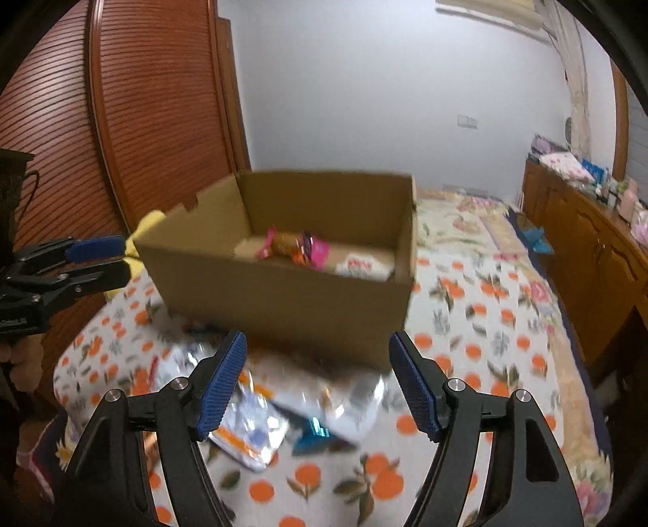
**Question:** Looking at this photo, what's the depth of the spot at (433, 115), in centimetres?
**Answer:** ~153.1 cm

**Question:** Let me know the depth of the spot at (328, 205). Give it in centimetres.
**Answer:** ~39.1 cm

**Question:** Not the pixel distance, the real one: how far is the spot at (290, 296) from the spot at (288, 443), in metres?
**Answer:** ~0.130 m

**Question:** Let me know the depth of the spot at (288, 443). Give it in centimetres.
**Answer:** ~17.6 cm

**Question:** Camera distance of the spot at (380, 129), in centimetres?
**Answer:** ~174.8 cm

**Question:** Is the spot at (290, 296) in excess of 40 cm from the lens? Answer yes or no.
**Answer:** No

